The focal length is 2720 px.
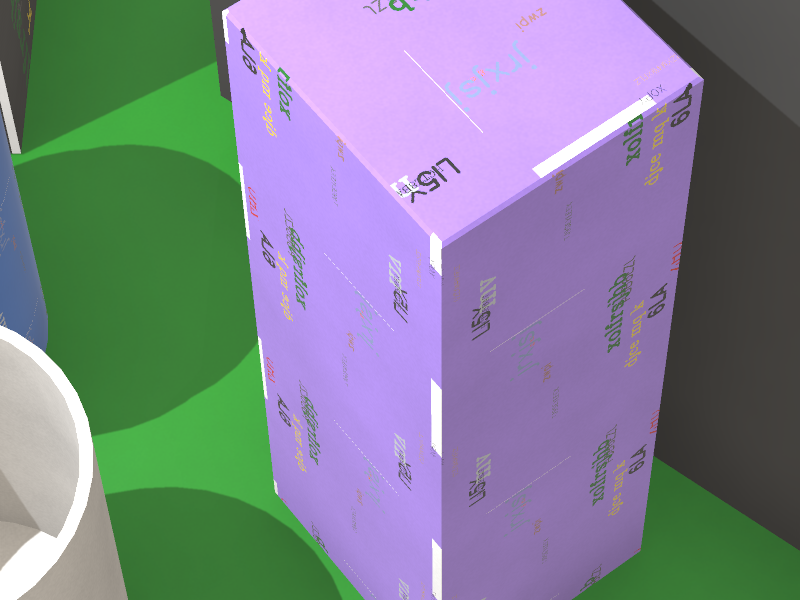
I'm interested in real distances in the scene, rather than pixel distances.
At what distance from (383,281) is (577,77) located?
5.8cm

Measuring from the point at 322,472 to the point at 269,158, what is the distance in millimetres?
122

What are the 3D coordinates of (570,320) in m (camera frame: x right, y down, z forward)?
(0.036, 0.004, 0.574)

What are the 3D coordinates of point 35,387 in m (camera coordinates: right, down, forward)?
(-0.085, 0.020, 0.632)

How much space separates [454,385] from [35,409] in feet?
0.423

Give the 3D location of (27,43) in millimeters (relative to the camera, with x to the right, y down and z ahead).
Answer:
(-108, -74, 787)

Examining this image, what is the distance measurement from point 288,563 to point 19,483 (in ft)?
0.240

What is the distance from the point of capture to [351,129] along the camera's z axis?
52.7 centimetres

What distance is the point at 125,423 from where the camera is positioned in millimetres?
728

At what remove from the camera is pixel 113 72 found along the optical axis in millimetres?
791

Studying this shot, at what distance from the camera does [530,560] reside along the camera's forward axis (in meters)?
0.659

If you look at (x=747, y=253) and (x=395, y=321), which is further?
(x=747, y=253)

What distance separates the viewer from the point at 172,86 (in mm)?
788

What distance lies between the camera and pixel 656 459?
28.35 inches

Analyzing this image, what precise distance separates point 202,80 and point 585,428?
21.6 cm

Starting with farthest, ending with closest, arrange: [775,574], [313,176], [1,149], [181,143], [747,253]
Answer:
[181,143] → [775,574] → [1,149] → [747,253] → [313,176]

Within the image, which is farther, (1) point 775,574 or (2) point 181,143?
(2) point 181,143

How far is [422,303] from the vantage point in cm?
53.8

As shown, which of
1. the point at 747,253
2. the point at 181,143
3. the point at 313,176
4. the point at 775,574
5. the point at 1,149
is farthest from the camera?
the point at 181,143

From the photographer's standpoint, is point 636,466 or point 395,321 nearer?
point 395,321

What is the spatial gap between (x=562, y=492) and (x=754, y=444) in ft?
0.213

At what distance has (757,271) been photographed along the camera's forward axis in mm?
621

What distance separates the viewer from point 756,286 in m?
0.626
